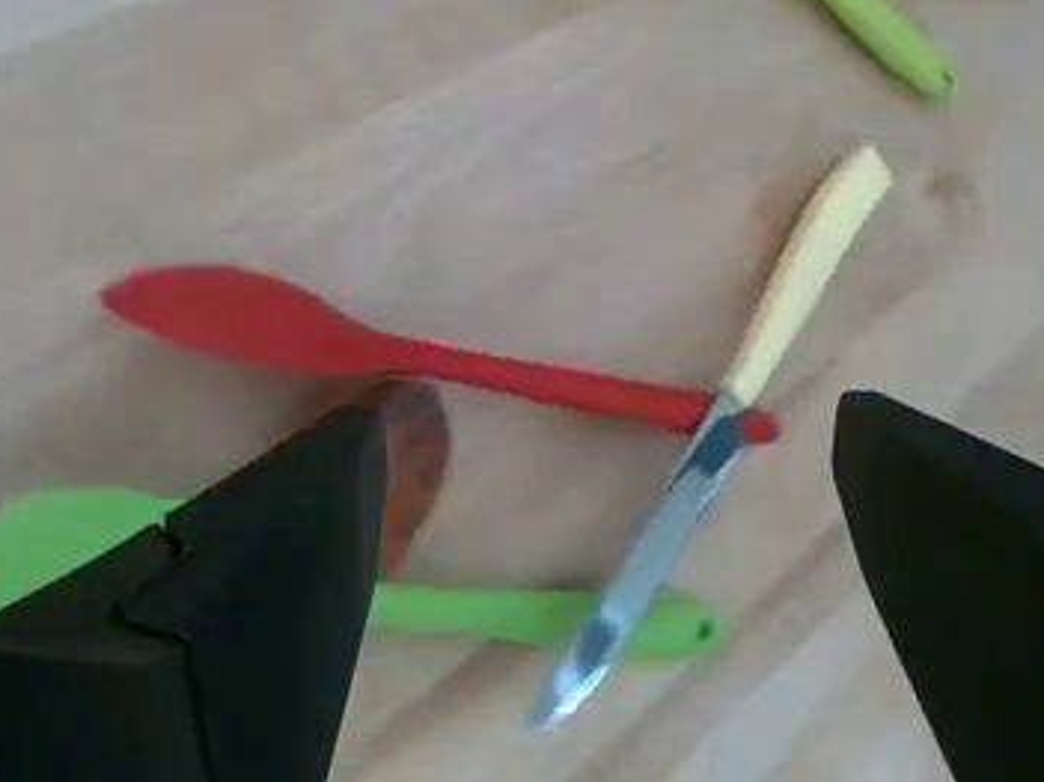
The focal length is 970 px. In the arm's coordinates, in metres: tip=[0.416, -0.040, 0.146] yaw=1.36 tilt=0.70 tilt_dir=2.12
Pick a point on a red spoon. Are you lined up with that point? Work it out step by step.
Red spoon: at (358, 343)
Where the gripper would land if lowered straight down: (241, 395)
Error right in the picture ≈ 0.025 m
Error up in the picture ≈ 0.012 m
Picture right, in the arm's axes = (cos(yaw), sin(yaw)) = (cos(1.36), sin(1.36)) = (0.209, 0.978)
Picture up, in the arm's axes = (-sin(yaw), cos(yaw)) = (-0.978, 0.209)
Move = error right × picture right + error up × picture up = 0.025 × (0.209, 0.978) + 0.012 × (-0.978, 0.209) = (-0.007, 0.027) m
Target = tip + move = (0.416, -0.040) + (-0.007, 0.027) = (0.409, -0.013) m
Distance to move = √((-0.007)² + 0.027²) = 0.028 m
Lined up (within 0.02 m)? 0.028 ≥ 0.02, so no
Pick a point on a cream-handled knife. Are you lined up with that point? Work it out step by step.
Cream-handled knife: at (748, 385)
Where the gripper would land if lowered straight down: (241, 395)
Error right in the picture ≈ 0.143 m
Error up in the picture ≈ 0.001 m
Picture right, in the arm's axes = (cos(yaw), sin(yaw)) = (cos(1.36), sin(1.36)) = (0.209, 0.978)
Picture up, in the arm's axes = (-sin(yaw), cos(yaw)) = (-0.978, 0.209)
Move = error right × picture right + error up × picture up = 0.143 × (0.209, 0.978) + 0.001 × (-0.978, 0.209) = (0.029, 0.140) m
Target = tip + move = (0.416, -0.040) + (0.029, 0.140) = (0.445, 0.100) m
Distance to move = √(0.029² + 0.140²) = 0.143 m
Lined up (within 0.02 m)? 0.143 ≥ 0.02, so no
